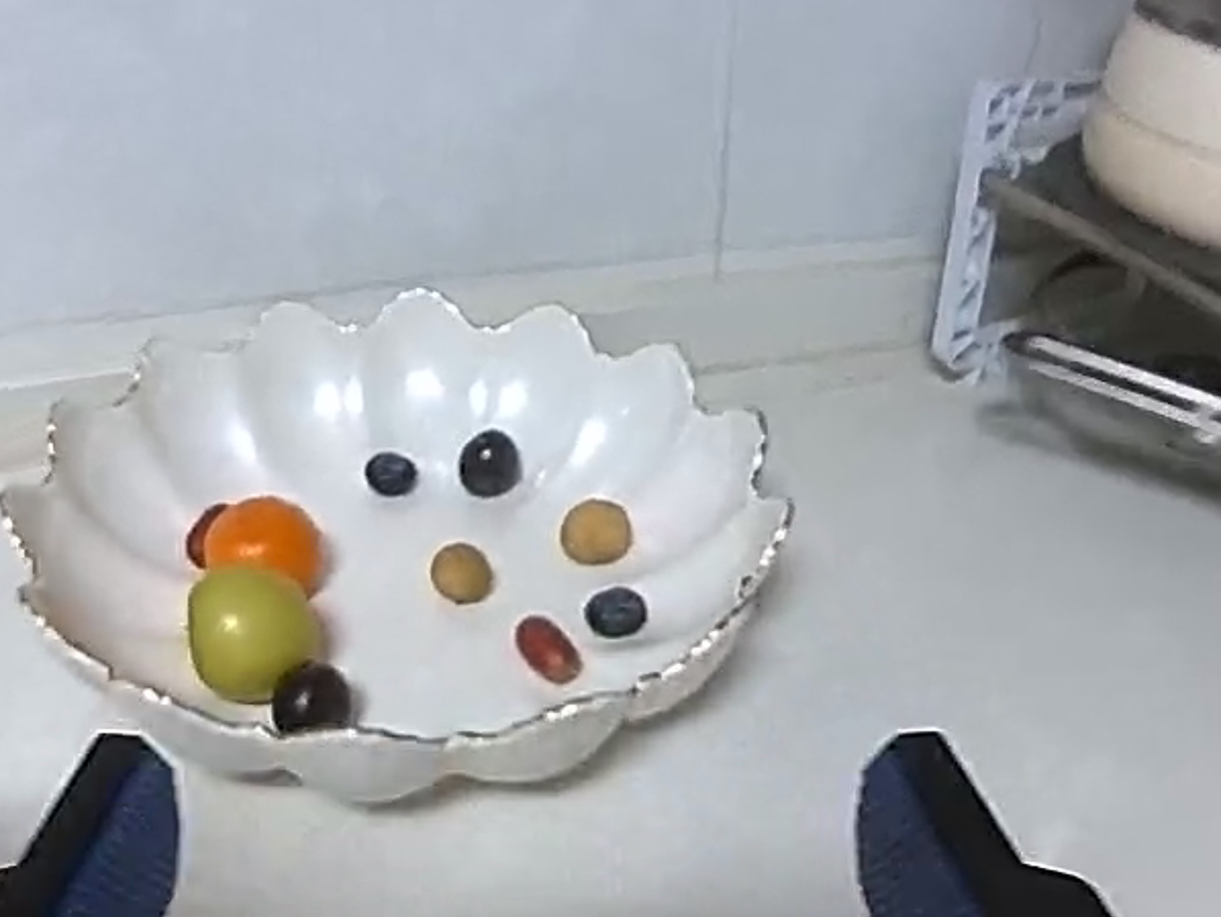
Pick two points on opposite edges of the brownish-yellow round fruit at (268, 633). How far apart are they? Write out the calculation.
Actual span ≈ 4.5 cm
Endpoints: (188, 633), (319, 633)
Span in pixels = 319 - 188 = 131 px
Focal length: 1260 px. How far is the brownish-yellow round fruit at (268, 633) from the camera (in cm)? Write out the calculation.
Distance from the camera = focal length · actual span / span in pixels = 1260 · 4.5 / 131 = 43.3 cm
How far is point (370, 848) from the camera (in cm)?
38.7
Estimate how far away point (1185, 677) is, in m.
0.45
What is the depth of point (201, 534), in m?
0.50
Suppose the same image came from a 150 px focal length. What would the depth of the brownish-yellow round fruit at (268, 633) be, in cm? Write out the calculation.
Distance from the camera = focal length · actual span / span in pixels = 150 · 4.5 / 131 = 5.2 cm
